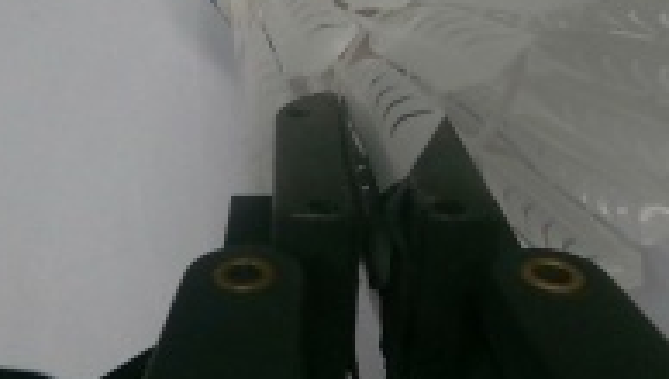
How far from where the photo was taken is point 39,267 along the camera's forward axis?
5.91 inches

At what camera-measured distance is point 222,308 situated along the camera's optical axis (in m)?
0.067

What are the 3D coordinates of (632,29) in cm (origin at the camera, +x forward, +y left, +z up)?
(11.8, -4.7, 2.5)

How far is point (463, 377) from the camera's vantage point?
0.081 m

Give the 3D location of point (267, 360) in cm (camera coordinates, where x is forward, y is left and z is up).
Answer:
(6.1, 0.6, -1.4)

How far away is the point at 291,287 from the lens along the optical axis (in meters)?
0.070

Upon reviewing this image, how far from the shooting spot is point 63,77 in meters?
0.166

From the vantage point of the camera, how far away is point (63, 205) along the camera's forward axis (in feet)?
0.506

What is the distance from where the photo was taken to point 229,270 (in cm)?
7.3

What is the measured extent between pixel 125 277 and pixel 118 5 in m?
0.065

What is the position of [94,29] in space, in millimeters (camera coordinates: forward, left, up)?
(169, 56, 37)

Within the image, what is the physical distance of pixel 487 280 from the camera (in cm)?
7.4

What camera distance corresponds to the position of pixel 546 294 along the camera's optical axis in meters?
0.070
